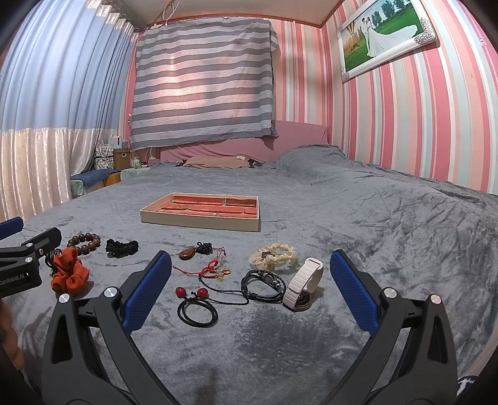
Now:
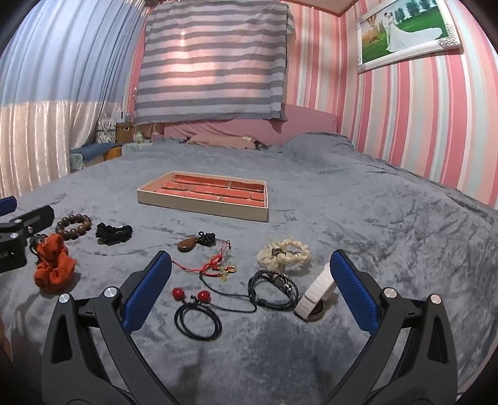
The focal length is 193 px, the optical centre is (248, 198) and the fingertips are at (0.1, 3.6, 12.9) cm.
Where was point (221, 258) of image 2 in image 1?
[217, 262]
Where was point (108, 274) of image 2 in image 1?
[119, 280]
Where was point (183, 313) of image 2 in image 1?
[184, 307]
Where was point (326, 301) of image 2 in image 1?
[312, 293]
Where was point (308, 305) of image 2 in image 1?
[293, 296]
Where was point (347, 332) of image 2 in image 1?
[332, 319]
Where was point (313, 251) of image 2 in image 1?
[301, 253]
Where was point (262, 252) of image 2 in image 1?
[253, 256]
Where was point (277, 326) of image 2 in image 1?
[267, 315]
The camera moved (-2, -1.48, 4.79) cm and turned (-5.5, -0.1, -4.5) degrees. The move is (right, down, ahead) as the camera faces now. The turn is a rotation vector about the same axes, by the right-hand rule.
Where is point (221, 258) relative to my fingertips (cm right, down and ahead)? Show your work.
In image 1: (217, 262)
Lens distortion: too large to triangulate
Depth ≈ 27.7 cm
Right of the camera ≈ -4.0 cm
Down from the camera ≈ 8.9 cm
From the fingertips = (right, down, depth) − fingertips = (-4.0, 8.9, 27.7) − (0.1, 3.6, 12.9) = (-4.1, 5.3, 14.8) cm
If I closed now, would that point be between the fingertips? no
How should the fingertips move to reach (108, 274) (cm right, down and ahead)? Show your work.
In image 1: (119, 280)
Lens distortion: large, but it has little effect on this depth
Without the rotation = (119, 280) rotated by (5.5, 0.1, 4.5) degrees = (119, 249)
Disparity in y = 249 − 274 = -25 px
Pixels from centre = 249 − 198 = 51 px
Depth = (focal length × move down − pixels from centre × move ahead) / disparity = (193 × (-1.48) − 51 × 4.79) / (-25) = (-285.64 − 244.29) / (-25) = -529.93 / (-25) = 21.2 cm
Right of the camera ≈ -20.6 cm
Down from the camera ≈ 11.2 cm
From the fingertips = (right, down, depth) − fingertips = (-20.6, 11.2, 21.2) − (0.1, 3.6, 12.9) = (-20.7, 7.6, 8.3) cm
If I closed now, would that point be between the fingertips? no
